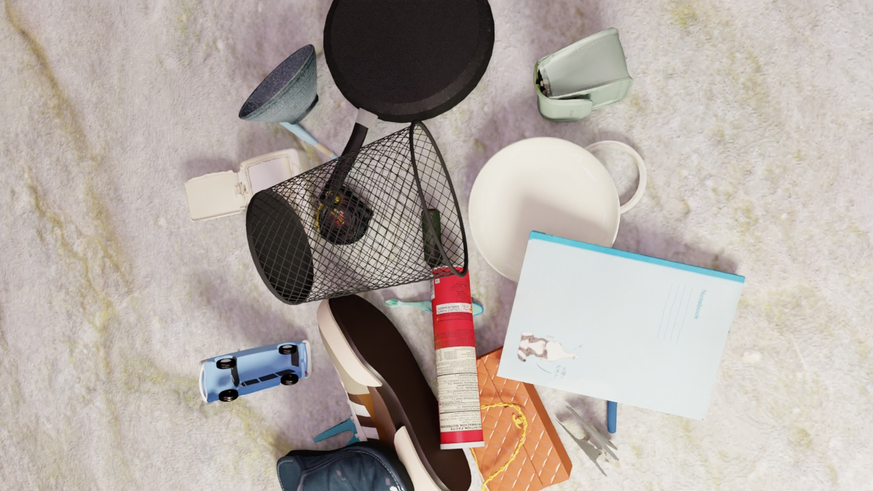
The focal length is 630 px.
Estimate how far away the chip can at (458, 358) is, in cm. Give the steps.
Opposite edges: (447, 269), (461, 448)
True size parallel to the image plane ≈ 21.7 cm
Size in the image = √((461 − 447)² + (448 − 269)²) = 180 px
Distance from the camera = focal length × true size ÷ size in the image = 630 × 21.7 ÷ 180 = 76.0 cm
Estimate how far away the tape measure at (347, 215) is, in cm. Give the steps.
Opposite edges: (323, 238), (361, 200)
True size parallel to the image plane ≈ 7.2 cm
Size in the image = √((361 − 323)² + (238 − 200)²) = 54 px
Distance from the camera = focal length × true size ÷ size in the image = 630 × 7.2 ÷ 54 = 84.0 cm
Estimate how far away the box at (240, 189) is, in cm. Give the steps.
Opposite edges: (188, 205), (309, 163)
True size parallel to the image plane ≈ 17.8 cm
Size in the image = √((309 − 188)² + (205 − 163)²) = 128 px
Distance from the camera = focal length × true size ÷ size in the image = 630 × 17.8 ÷ 128 = 87.6 cm
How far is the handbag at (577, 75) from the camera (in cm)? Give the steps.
Opposite edges: (537, 98), (625, 61)
True size parallel to the image plane ≈ 11.0 cm
Size in the image = √((625 − 537)² + (98 − 61)²) = 95 px
Distance from the camera = focal length × true size ÷ size in the image = 630 × 11.0 ÷ 95 = 72.9 cm
